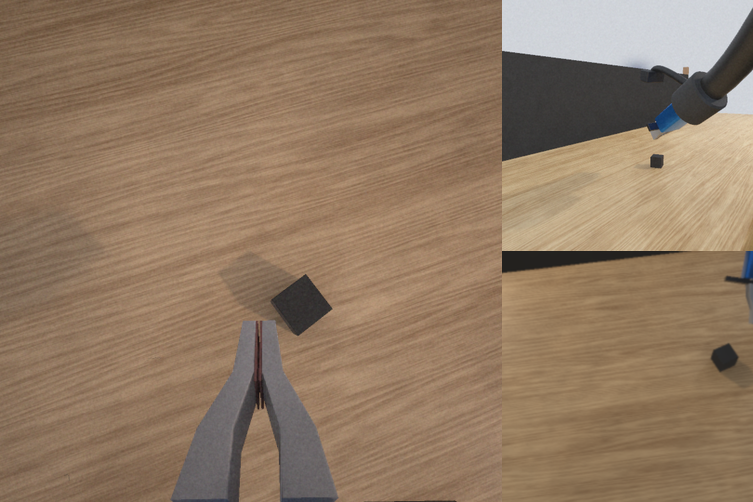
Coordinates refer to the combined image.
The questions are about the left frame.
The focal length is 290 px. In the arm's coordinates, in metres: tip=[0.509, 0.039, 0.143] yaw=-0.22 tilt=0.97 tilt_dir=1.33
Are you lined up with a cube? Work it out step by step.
Cube: at (300, 305)
Spot straight below the gripper: (260, 330)
Error right in the image ~ 0.023 m
Error up in the image ~ 0.014 m
Image right, in the arm's axes = (cos(yaw), sin(yaw)) = (cos(-0.22), sin(-0.22)) = (0.976, -0.218)
Image up, in the arm's axes = (-sin(yaw), cos(yaw)) = (0.218, 0.976)
Move = error right * image right + error up * image up = 0.023 * (0.976, -0.218) + 0.014 * (0.218, 0.976) = (0.025, 0.009) m
New position = tip + move = (0.509, 0.039) + (0.025, 0.009) = (0.534, 0.048) m
Length of the move = sqrt(0.025**2 + 0.009**2) = 0.027 m
Lined up (within 0.02 m)? 0.027 >= 0.02, so no
